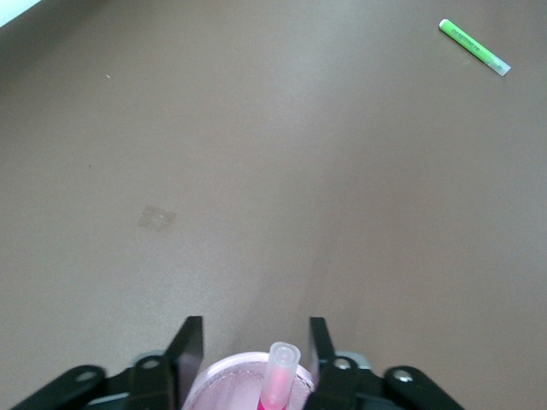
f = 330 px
### Is the pink marker on the gripper's right or left side? Answer in JSON.
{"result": "right"}

